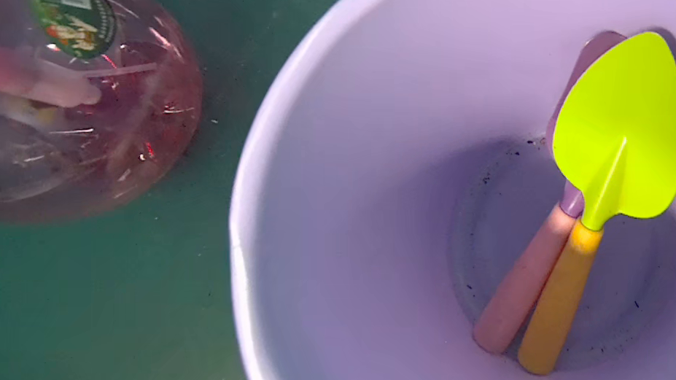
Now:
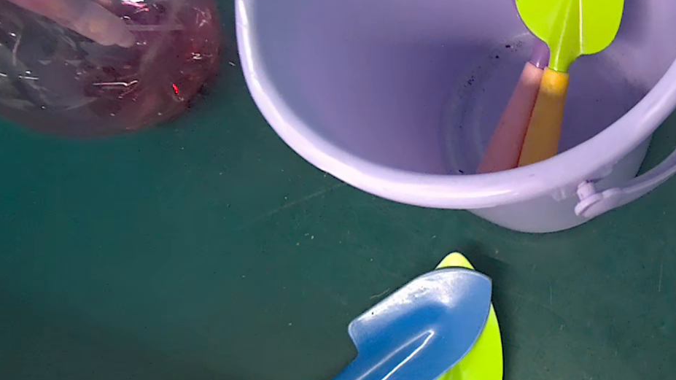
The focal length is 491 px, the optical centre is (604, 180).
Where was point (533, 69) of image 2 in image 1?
[562, 216]
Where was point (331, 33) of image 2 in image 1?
[342, 218]
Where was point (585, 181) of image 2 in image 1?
out of view
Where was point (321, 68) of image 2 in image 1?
[331, 277]
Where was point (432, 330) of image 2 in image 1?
out of view
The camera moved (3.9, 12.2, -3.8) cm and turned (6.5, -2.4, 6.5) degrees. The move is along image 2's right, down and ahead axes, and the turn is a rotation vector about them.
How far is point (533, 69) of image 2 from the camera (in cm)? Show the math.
In image 1: (562, 216)
Lens distortion: small, but non-square pixels can throw off triangulation
Estimated depth ≈ 32.2 cm
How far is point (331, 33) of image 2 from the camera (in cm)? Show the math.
In image 1: (342, 218)
Lens distortion: small, but non-square pixels can throw off triangulation
Estimated depth ≈ 25.1 cm
